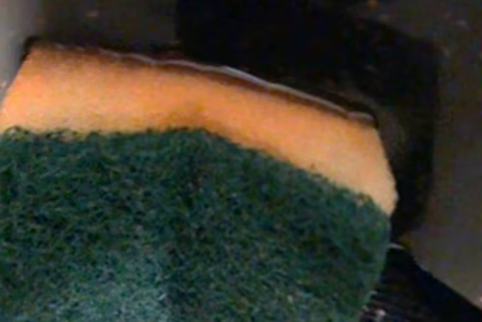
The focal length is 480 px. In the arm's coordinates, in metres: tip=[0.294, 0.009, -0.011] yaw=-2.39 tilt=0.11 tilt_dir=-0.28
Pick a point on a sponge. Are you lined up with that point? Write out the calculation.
Sponge: at (183, 227)
Going straight down, the gripper lands at: (194, 264)
Offset right in the picture: about -0.001 m
Offset up in the picture: about 0.023 m
Picture right, in the arm's axes = (cos(yaw), sin(yaw)) = (cos(-2.39), sin(-2.39)) = (-0.731, -0.683)
Picture up, in the arm's axes = (-sin(yaw), cos(yaw)) = (0.683, -0.731)
Move = offset right * picture right + offset up * picture up = -0.001 * (-0.731, -0.683) + 0.023 * (0.683, -0.731) = (0.016, -0.016) m
Goal = tip + move = (0.294, 0.009) + (0.016, -0.016) = (0.310, -0.007) m
Distance to move = sqrt(0.016^2 + (-0.016)^2) = 0.023 m
Lined up (within 0.02 m)? 0.023 >= 0.02, so no
